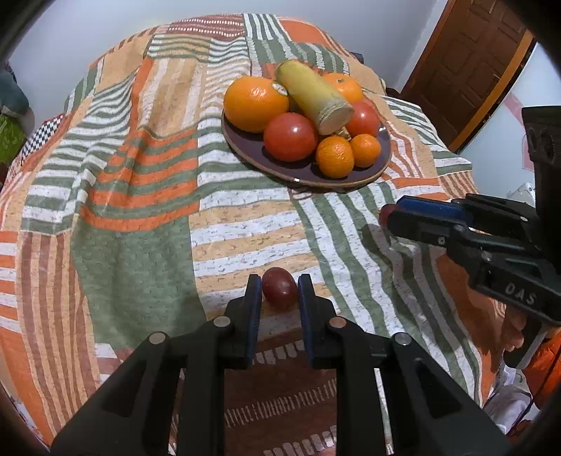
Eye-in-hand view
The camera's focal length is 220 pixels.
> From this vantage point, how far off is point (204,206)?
158 mm.
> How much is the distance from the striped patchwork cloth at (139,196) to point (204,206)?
69 mm.
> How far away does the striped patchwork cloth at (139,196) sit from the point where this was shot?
162 mm.
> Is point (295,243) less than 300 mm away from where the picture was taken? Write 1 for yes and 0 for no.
1
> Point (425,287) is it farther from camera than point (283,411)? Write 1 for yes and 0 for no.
1
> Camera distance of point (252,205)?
166 mm.
